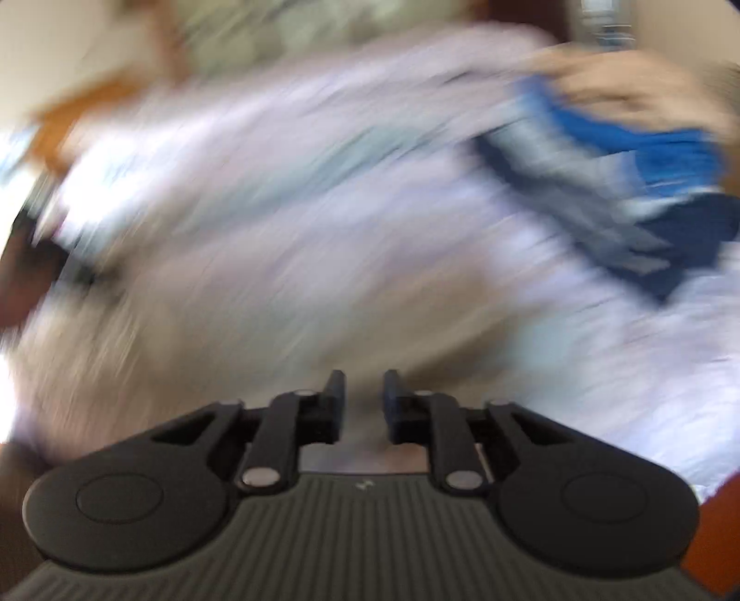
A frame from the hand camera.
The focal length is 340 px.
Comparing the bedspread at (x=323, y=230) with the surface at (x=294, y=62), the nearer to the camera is the bedspread at (x=323, y=230).
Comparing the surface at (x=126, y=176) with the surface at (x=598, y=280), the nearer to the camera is the surface at (x=598, y=280).
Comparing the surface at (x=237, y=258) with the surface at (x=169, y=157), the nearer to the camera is the surface at (x=237, y=258).
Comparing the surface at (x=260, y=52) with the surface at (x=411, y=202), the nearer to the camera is the surface at (x=411, y=202).
